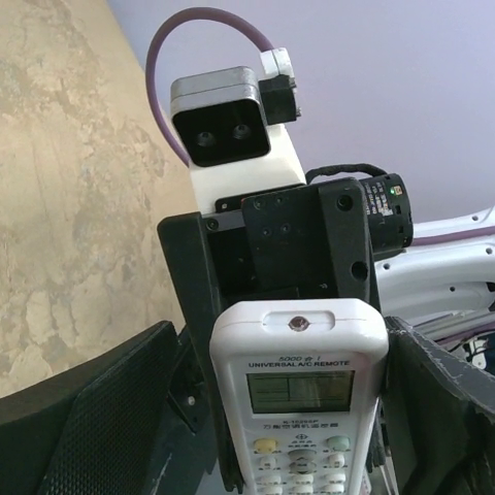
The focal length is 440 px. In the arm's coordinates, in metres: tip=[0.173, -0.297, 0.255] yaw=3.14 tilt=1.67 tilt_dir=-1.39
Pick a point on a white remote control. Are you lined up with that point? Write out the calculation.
White remote control: at (298, 351)
Where the gripper would land, going straight down: left of the image
Gap right in the image ≈ -0.015 m (measured in the arm's xy plane; from this camera angle, the point appears right of the landing spot)
Gap up in the image ≈ -0.029 m
Image right, in the arm's axes = (cos(yaw), sin(yaw)) = (cos(3.14), sin(3.14)) = (-1.000, 0.002)
Image up, in the arm's axes = (-sin(yaw), cos(yaw)) = (-0.002, -1.000)
Move = gap right × image right + gap up × image up = -0.015 × (-1.000, 0.002) + (-0.029) × (-0.002, -1.000) = (0.015, 0.029) m
New position = tip + move = (0.173, -0.297) + (0.015, 0.029) = (0.188, -0.268) m
Distance to move = √(0.015² + 0.029²) = 0.033 m
Lined up (within 0.02 m)? 0.033 ≥ 0.02, so no
